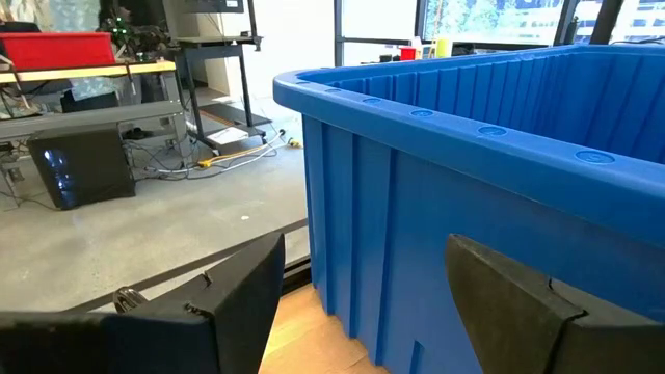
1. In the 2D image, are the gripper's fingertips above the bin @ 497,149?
No
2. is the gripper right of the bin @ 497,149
No
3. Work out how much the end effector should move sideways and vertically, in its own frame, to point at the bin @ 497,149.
Right by 4.0 centimeters, then up by 3.2 centimeters
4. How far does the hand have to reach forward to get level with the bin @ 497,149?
0.6 centimeters
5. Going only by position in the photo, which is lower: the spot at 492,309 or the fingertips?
The spot at 492,309
